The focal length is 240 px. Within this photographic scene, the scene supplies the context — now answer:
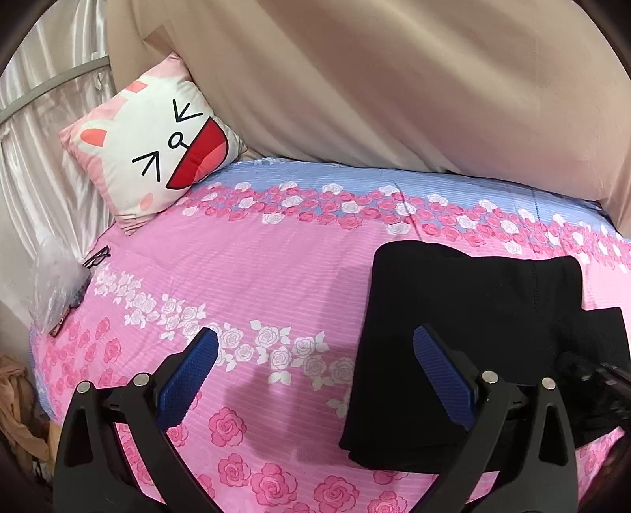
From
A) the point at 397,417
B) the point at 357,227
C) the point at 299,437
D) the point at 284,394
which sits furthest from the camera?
the point at 357,227

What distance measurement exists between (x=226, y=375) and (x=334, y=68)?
17.91 inches

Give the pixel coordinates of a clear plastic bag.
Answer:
(55, 283)

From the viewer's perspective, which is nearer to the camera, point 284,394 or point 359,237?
point 284,394

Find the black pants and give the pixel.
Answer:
(465, 335)

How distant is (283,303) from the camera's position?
259 mm

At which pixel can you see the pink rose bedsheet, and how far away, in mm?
(244, 283), 286 mm

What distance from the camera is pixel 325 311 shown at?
0.809 ft

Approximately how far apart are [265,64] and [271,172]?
0.794ft

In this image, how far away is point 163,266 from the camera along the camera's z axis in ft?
1.073

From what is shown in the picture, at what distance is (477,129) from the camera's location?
285 millimetres

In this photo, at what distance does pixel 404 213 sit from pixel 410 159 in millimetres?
151

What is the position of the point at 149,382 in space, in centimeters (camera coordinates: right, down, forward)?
(-5.6, 4.3, 6.1)

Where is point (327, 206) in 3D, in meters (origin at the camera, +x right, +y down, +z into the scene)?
(0.021, -0.082, 0.394)

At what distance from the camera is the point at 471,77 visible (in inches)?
8.55

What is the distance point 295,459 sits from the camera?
0.463 ft

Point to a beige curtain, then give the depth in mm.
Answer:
(394, 79), 280 mm

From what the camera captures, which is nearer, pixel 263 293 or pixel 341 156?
pixel 263 293

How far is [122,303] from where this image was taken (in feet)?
0.906

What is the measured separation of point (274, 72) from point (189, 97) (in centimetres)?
21.9

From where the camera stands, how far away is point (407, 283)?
0.209m
